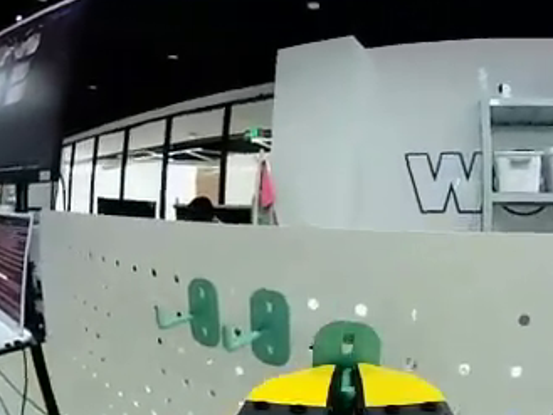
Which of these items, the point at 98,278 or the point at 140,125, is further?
the point at 140,125

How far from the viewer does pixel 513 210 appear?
200.9 centimetres

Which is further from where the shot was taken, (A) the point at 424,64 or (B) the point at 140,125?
(B) the point at 140,125

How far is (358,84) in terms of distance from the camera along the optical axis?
2.667 m

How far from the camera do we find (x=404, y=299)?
15.3 centimetres

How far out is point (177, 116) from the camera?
439.8 cm

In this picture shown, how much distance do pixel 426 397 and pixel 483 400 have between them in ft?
0.279

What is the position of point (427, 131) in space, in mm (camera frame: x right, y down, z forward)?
(1109, -566, 2422)

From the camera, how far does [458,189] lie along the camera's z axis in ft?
7.512

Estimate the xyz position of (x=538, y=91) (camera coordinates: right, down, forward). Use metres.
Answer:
(1.873, -0.860, 1.969)

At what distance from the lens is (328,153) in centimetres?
270.4

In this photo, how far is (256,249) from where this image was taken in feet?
0.648

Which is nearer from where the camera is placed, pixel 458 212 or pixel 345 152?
pixel 458 212

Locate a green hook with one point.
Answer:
(347, 346)

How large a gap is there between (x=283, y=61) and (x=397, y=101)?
1085 millimetres

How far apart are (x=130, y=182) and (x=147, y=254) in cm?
502.3

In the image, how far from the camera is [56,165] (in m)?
0.501

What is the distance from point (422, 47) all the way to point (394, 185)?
46.06 inches

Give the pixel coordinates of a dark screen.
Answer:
[17,89]
